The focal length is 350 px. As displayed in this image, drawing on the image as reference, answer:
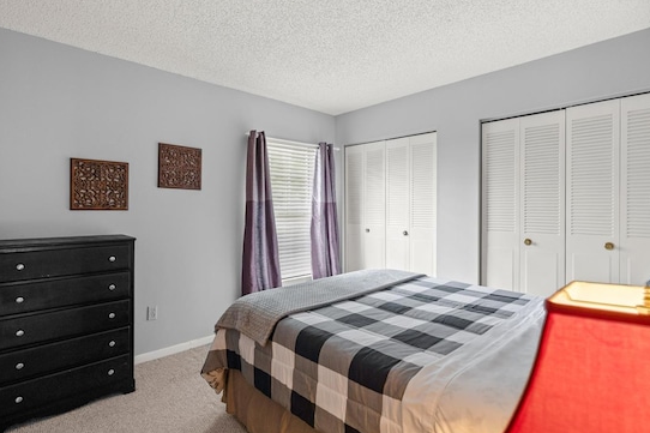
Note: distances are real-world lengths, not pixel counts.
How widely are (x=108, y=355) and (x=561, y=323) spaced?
293 centimetres

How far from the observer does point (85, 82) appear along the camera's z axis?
109 inches

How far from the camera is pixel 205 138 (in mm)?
3535

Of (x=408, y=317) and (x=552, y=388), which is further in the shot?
(x=408, y=317)

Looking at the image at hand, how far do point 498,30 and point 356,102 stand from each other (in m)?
1.97

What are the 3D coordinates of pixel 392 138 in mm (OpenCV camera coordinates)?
(840, -982, 4337)

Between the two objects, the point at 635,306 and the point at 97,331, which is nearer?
the point at 635,306

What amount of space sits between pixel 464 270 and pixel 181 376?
2854mm

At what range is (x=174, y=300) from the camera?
334 centimetres

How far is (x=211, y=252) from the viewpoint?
361 cm

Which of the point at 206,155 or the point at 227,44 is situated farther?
the point at 206,155

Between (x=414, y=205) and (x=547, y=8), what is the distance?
226 centimetres

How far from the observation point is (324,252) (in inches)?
180

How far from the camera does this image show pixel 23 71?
250 centimetres

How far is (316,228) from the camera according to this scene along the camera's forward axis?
4.56 meters

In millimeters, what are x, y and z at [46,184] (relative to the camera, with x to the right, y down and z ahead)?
(-2189, -256, 2618)

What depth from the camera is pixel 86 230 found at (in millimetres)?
2821

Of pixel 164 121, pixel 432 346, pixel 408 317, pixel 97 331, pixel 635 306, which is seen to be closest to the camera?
pixel 635 306

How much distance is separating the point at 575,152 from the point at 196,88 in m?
3.57

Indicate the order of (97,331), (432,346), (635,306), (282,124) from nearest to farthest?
(635,306)
(432,346)
(97,331)
(282,124)

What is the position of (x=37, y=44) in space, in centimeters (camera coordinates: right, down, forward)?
(-224, -134, 255)

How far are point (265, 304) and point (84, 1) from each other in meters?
2.27

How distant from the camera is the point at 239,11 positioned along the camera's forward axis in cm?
227
